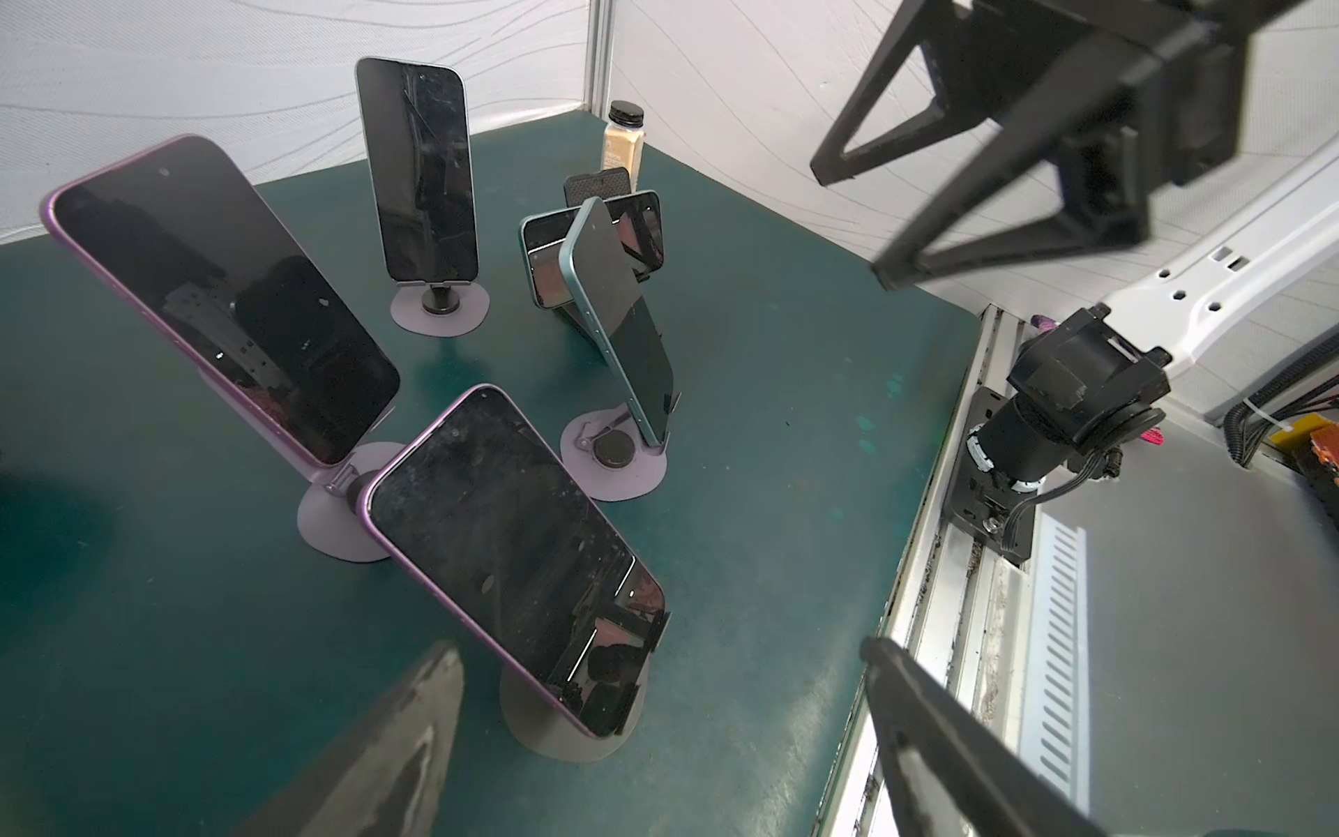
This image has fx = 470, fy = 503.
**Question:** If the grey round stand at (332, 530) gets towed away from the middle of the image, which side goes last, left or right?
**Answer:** right

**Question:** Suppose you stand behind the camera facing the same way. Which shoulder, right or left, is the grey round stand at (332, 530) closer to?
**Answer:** left

